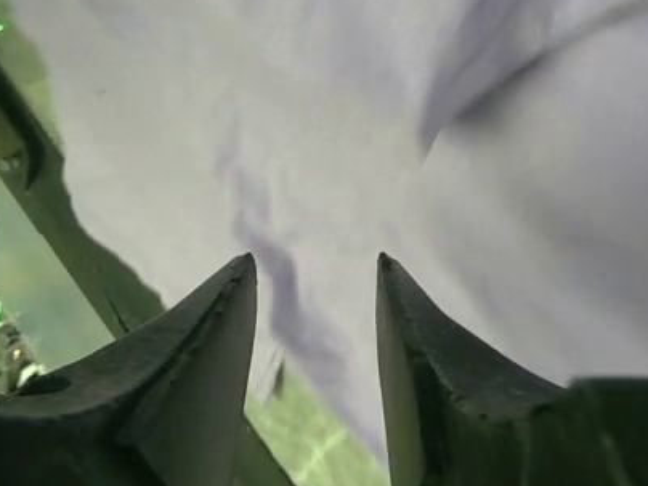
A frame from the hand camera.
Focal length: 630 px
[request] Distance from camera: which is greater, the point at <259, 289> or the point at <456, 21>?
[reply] The point at <259, 289>
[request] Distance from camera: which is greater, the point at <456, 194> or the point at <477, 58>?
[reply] The point at <456, 194>
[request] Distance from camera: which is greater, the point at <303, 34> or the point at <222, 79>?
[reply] The point at <222, 79>
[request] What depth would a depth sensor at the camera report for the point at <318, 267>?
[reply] Roughly 25.1 cm
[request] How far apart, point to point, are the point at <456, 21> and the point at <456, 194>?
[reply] Roughly 5.0 cm
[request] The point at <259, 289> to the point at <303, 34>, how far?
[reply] Roughly 13.5 cm
